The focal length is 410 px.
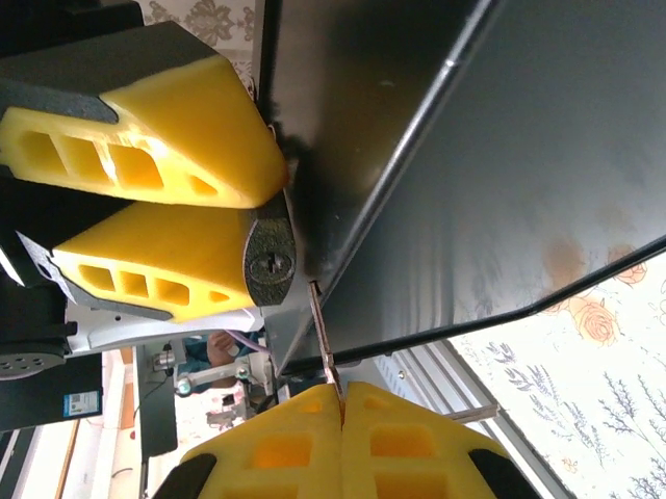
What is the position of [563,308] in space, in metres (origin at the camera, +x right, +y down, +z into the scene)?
(0.139, 0.036, 0.247)

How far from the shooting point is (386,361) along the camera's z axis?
51.7 centimetres

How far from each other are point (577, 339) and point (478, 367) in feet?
0.359

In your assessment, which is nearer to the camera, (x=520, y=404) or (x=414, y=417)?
(x=414, y=417)

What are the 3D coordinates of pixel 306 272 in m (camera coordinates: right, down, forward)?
(-0.009, 0.007, 0.128)

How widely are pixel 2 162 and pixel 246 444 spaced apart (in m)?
0.090

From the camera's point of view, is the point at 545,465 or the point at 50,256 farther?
the point at 545,465

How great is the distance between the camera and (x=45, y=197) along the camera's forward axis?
128mm

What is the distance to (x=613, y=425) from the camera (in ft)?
0.733

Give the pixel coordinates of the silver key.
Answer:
(325,348)

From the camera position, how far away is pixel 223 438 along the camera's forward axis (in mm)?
68

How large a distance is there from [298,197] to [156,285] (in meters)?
0.050

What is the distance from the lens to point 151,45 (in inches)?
4.02

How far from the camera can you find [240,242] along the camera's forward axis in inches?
4.95

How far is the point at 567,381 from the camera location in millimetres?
250

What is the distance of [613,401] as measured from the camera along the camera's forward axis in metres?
0.222

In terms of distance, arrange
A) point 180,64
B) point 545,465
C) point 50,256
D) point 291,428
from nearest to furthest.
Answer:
point 291,428 < point 180,64 < point 50,256 < point 545,465

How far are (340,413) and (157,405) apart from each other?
109.5 centimetres
